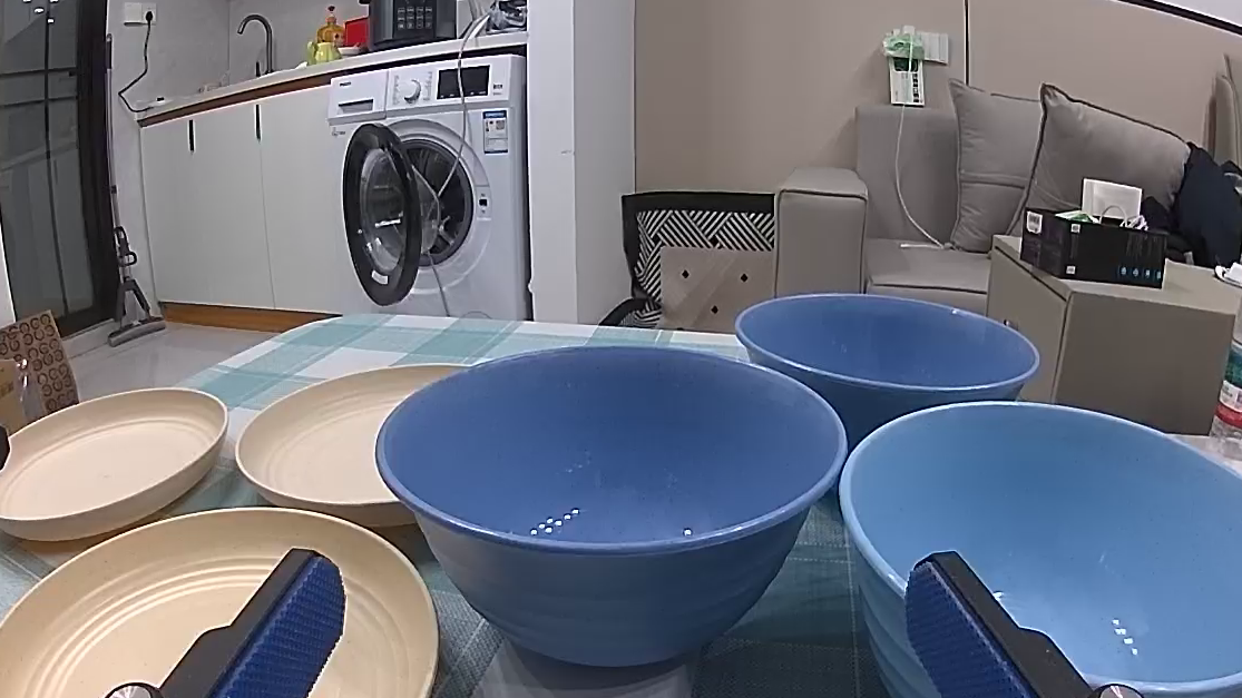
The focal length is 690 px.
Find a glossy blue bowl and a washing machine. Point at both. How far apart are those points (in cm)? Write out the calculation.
Glossy blue bowl: pixel (607, 503), depth ≈ 30.7 cm
Washing machine: pixel (428, 141), depth ≈ 169.7 cm
Gap in the image plane ≈ 83.6 cm
Depth gap = 169.7 − 30.7 = 139.0 cm
Straight-line distance = √(gap in the image plane² + depth gap²) = √(83.6² + 139.0²) = 162.2 cm
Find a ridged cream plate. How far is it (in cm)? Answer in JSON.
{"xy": [119, 615], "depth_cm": 23.1}
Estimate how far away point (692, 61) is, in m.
1.994
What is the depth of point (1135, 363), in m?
0.646
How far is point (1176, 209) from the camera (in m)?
1.177
